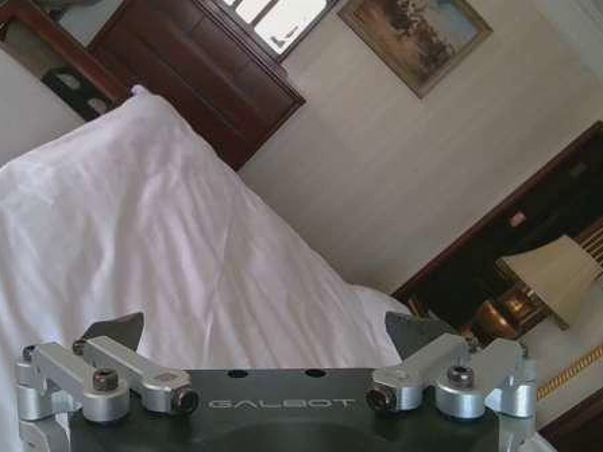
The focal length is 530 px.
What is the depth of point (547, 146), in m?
3.62
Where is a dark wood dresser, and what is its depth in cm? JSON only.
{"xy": [170, 42], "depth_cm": 307.9}
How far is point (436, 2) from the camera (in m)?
3.36
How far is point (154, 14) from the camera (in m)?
3.03
